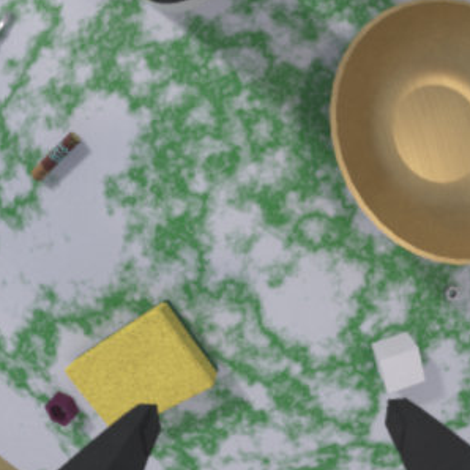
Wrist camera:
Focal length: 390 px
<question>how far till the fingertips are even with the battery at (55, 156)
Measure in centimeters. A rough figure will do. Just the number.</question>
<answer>15</answer>
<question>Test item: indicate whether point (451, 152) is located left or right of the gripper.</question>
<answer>right</answer>
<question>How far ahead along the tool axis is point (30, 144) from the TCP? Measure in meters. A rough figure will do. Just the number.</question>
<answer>0.16</answer>
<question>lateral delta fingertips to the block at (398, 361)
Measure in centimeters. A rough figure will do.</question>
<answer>8 right</answer>
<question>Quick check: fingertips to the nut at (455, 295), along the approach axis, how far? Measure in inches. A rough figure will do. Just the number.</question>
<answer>6</answer>
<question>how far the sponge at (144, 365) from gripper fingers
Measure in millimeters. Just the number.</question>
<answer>167</answer>
